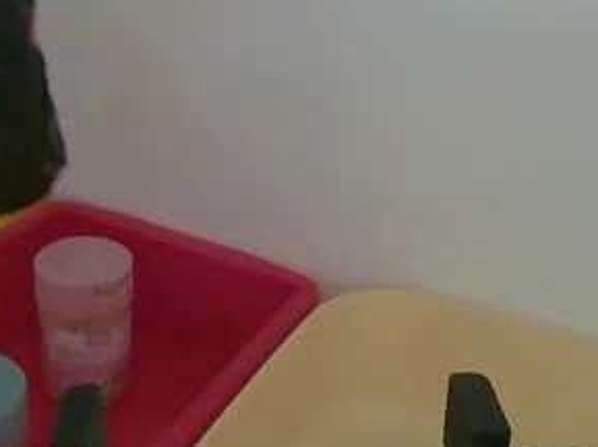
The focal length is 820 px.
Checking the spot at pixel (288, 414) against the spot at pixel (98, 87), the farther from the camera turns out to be the spot at pixel (98, 87).
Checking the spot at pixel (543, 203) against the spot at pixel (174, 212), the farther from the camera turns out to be the spot at pixel (174, 212).
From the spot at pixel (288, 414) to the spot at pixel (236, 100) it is 16.8 centimeters.
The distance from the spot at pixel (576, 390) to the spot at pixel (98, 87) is 30.9 centimeters.
